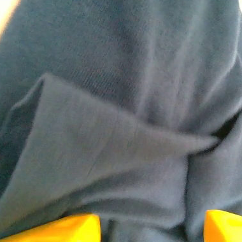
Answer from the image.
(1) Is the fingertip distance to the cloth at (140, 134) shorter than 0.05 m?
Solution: Yep
